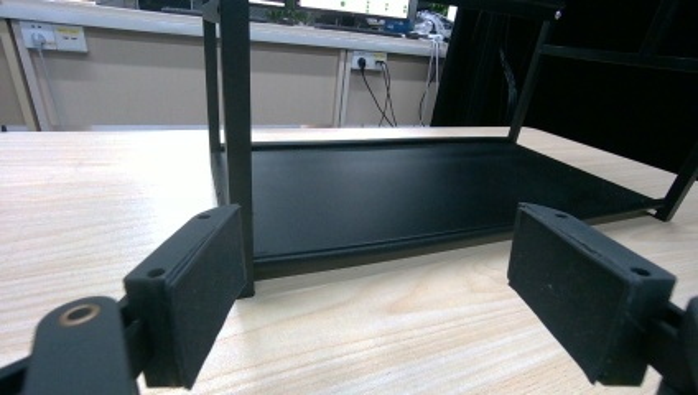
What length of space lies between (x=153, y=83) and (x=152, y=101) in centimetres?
6.7

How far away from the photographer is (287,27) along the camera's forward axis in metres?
1.445

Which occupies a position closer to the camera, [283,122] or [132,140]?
[132,140]

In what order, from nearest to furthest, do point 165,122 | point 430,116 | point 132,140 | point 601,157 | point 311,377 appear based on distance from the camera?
point 311,377, point 132,140, point 601,157, point 165,122, point 430,116

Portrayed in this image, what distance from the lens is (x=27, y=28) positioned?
107.0cm

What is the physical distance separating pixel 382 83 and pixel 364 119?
17.9 centimetres

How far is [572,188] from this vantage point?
34.6 centimetres

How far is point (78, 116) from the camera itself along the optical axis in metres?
1.239

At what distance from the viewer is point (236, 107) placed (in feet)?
0.471

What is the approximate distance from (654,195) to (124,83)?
1455 mm

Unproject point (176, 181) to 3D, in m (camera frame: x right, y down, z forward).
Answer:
(-0.143, -0.014, 0.297)

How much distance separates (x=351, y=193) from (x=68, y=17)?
4.240ft

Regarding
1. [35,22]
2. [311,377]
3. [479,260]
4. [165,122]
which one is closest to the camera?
[311,377]

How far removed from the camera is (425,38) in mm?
1749

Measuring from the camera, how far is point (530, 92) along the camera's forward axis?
43.7 cm

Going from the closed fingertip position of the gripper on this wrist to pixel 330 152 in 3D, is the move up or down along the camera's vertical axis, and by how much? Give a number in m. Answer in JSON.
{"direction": "up", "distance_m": 0.055}

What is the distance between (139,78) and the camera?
1245 mm

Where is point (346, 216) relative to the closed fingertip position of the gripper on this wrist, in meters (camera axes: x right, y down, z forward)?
(-0.011, 0.005, 0.138)

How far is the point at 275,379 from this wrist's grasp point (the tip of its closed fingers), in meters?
0.082

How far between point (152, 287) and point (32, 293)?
16.6 centimetres

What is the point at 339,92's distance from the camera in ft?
5.029

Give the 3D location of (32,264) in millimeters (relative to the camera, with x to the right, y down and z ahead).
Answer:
(-169, 35, 190)

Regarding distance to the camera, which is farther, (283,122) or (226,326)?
(283,122)

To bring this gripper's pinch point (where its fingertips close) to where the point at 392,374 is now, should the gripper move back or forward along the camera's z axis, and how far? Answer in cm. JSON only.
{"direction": "forward", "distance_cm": 3.8}

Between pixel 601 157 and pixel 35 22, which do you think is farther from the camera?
pixel 35 22

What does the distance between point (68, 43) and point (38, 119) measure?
28.3 cm

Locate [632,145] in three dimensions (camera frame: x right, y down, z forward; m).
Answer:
(0.806, -0.150, 1.004)
